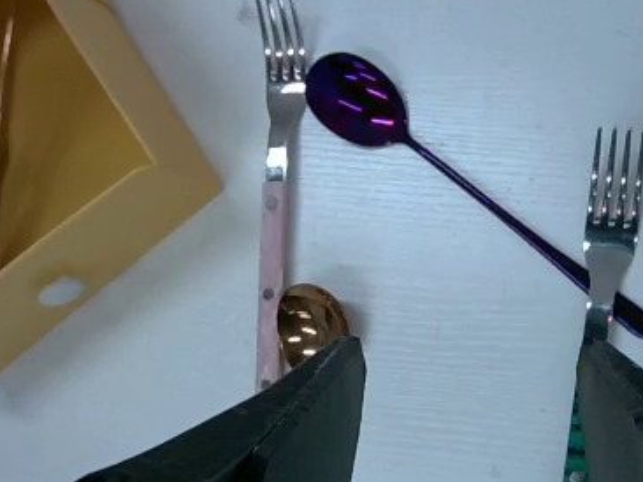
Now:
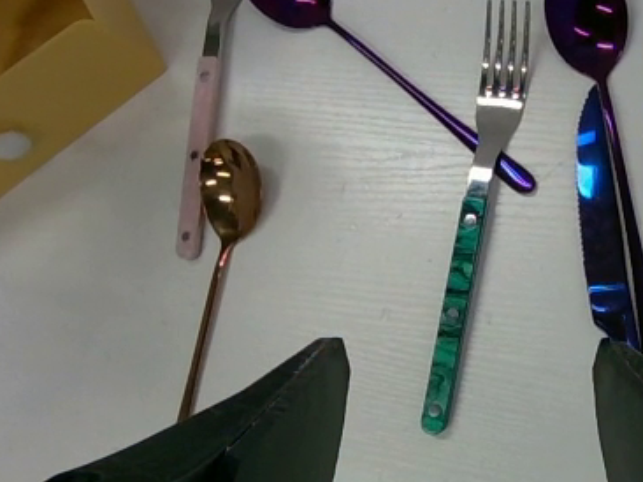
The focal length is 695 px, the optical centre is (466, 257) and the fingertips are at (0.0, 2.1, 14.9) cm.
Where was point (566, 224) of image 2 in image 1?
out of view
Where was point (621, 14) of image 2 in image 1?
out of view
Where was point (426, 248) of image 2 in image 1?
[538, 397]
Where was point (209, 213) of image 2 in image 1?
[293, 366]
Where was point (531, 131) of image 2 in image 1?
out of view
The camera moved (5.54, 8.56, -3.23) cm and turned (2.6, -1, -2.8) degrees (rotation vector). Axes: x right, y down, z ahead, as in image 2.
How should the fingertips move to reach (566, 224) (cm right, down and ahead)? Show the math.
Same point in image 1: out of view, so can't triangulate
Depth ≈ 33.4 cm
Right of the camera = (x - centre x) × depth / focal length = (566 - 466) × 33.4 / 695 = 4.8 cm
Down from the camera = (y - centre y) × depth / focal length = (224 - 257) × 33.4 / 695 = -1.6 cm
Offset = (right, down, depth) - fingertips = (4.8, -1.6, 33.4) - (0.0, 2.1, 14.9) = (4.8, -3.7, 18.5) cm
Is that point where the fingertips would close? no
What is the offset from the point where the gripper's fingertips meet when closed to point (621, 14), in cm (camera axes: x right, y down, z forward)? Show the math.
Same point in image 1: out of view, so can't triangulate
Depth ≈ 32.9 cm
Right of the camera = (x - centre x) × depth / focal length = (621 - 466) × 32.9 / 695 = 7.3 cm
Down from the camera = (y - centre y) × depth / focal length = (14 - 257) × 32.9 / 695 = -11.5 cm
Offset = (right, down, depth) - fingertips = (7.3, -11.5, 32.9) - (0.0, 2.1, 14.9) = (7.3, -13.6, 18.0) cm
Is that point where the fingertips would close? no
